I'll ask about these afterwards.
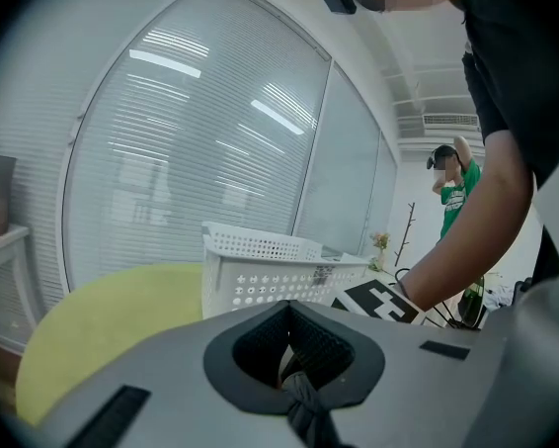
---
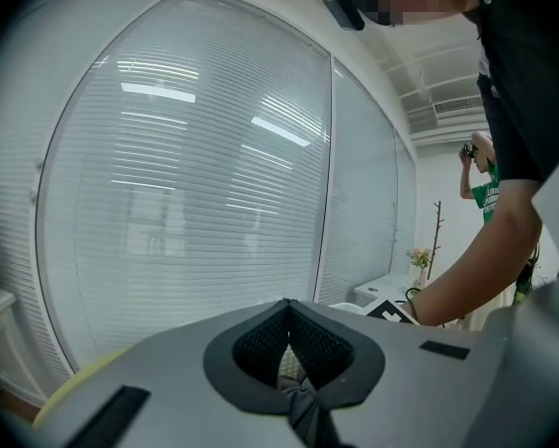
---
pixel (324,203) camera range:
68.8 cm
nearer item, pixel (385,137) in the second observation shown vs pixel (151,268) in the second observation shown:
pixel (151,268) in the second observation shown
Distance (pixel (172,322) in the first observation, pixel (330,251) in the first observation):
114.1 cm
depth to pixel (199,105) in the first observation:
48.6 cm
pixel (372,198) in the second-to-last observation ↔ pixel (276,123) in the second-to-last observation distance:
137.7 cm
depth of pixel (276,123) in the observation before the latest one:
70.9 cm
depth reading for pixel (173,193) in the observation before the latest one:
51.4 cm
